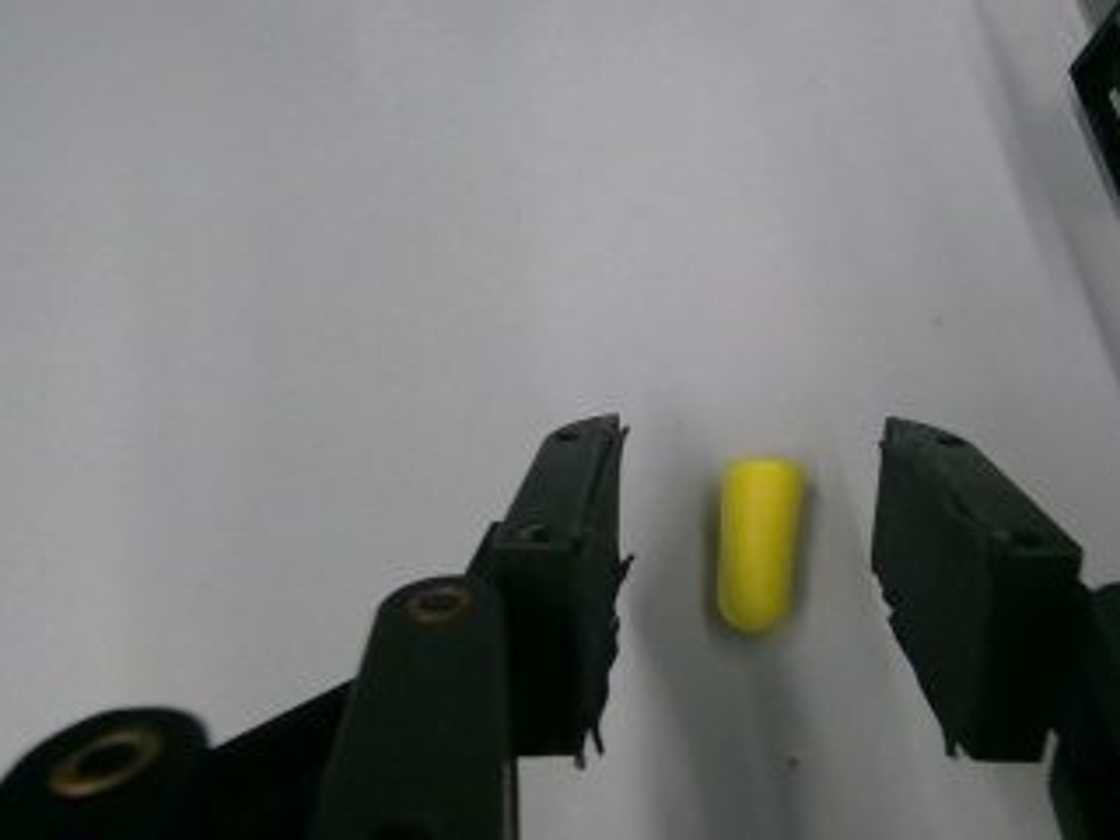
**Question:** Give your best guess for how wide the yellow earplug located at 761,481 is. (Unit: millimeters)
**Answer:** 11 millimetres

**Question:** What's the camera's distance to the yellow earplug located at 761,481?
(A) 339 millimetres
(B) 193 millimetres
(C) 110 millimetres
**Answer:** C

**Question:** How long is the yellow earplug located at 761,481 in reality, in millimeters?
**Answer:** 24 millimetres

